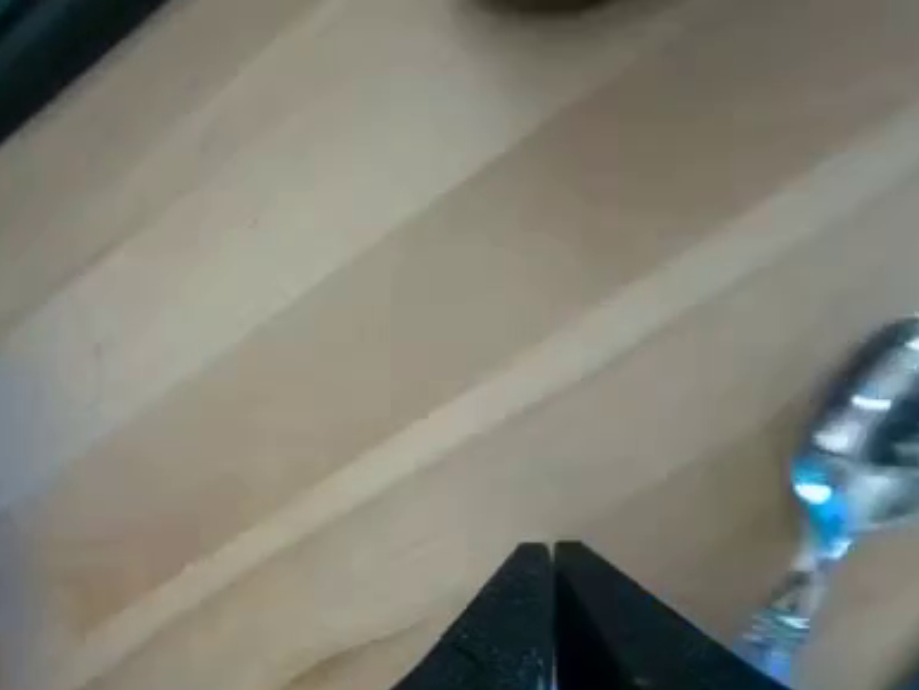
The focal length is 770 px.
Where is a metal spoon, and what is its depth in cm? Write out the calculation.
Pixel: (874, 465)
Edges: (800, 441), (901, 517)
Size in pixels = √((901 - 800)² + (517 - 441)²) = 126 px
Physical size ≈ 2.8 cm
Depth = focal length × physical size / size in pixels = 770 × 2.8 / 126 = 17.1 cm
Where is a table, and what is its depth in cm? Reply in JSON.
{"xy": [417, 310], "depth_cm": 20.4}
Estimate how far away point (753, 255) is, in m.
0.184
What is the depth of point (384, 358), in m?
0.206
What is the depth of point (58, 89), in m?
0.231
